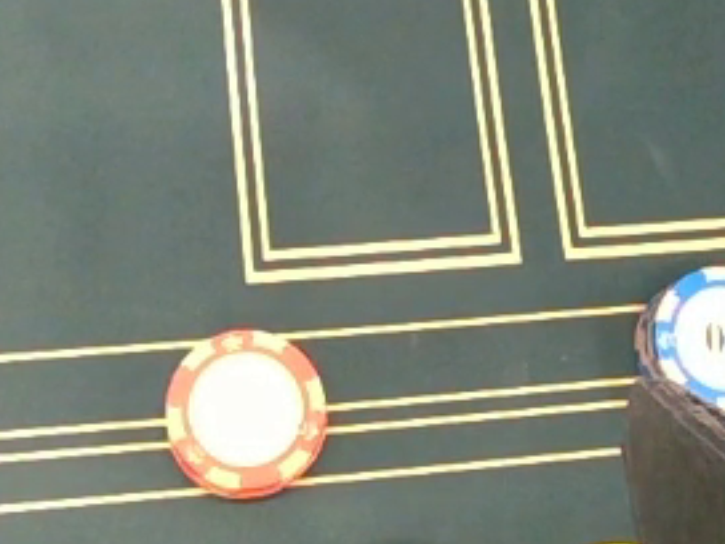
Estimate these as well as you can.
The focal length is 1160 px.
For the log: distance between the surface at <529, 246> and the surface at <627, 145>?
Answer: 4.4 centimetres
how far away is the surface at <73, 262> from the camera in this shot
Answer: 31.4 centimetres
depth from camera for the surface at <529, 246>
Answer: 33.3 centimetres
